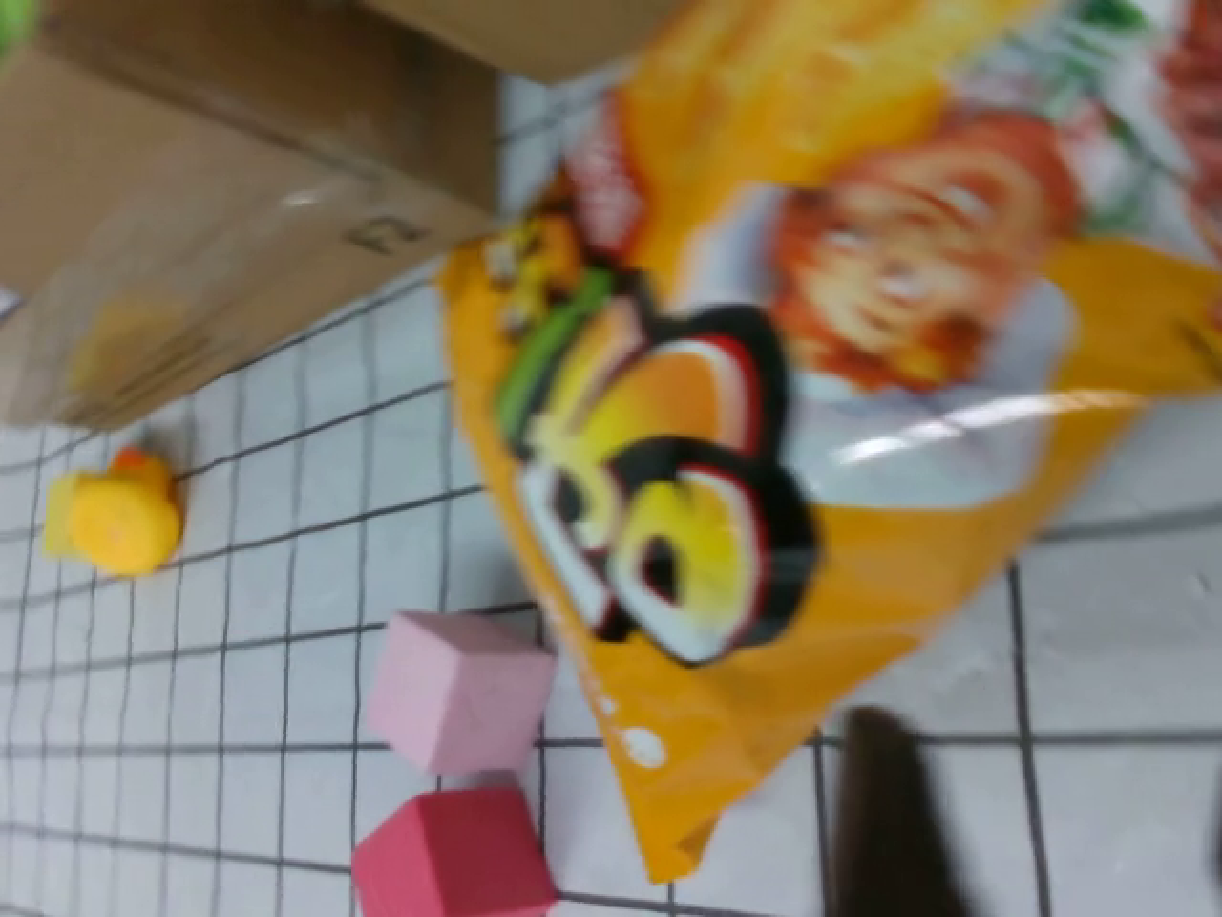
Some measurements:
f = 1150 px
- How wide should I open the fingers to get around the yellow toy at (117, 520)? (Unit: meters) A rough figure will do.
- 0.06 m
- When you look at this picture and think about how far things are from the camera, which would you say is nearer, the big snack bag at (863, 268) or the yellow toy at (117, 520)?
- the big snack bag
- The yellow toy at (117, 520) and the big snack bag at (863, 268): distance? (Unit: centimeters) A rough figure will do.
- 41 cm
